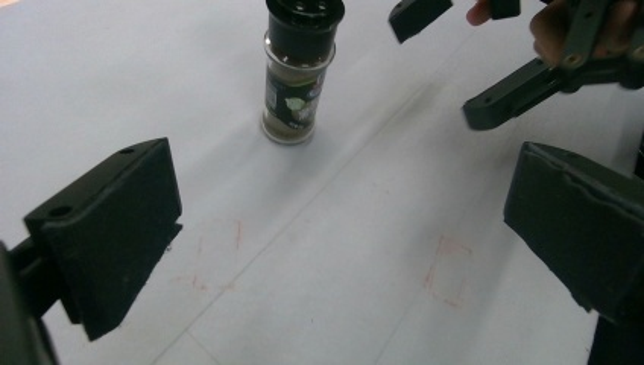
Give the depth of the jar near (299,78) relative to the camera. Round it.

About 19 cm from the camera.

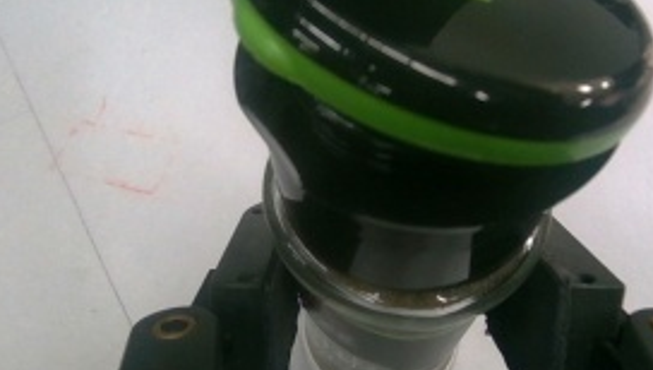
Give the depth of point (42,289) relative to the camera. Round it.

About 17 cm from the camera.

